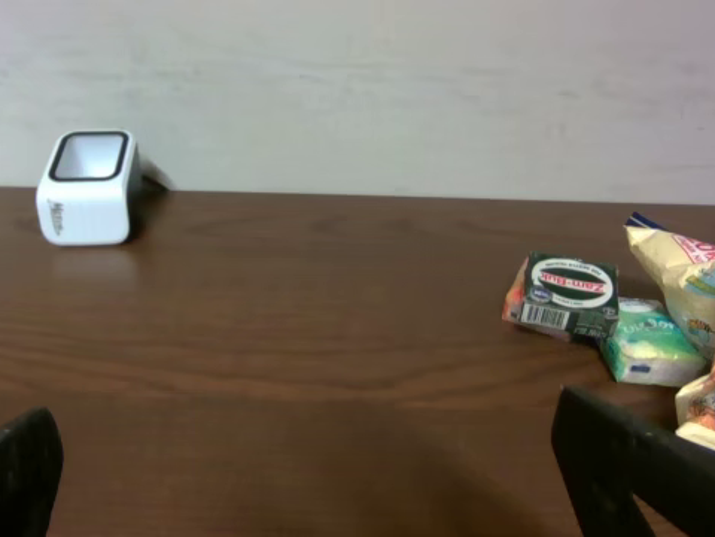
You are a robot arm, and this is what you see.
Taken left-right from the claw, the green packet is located 24.5 cm to the right.
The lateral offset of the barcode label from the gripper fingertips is 18.5 cm to the right.
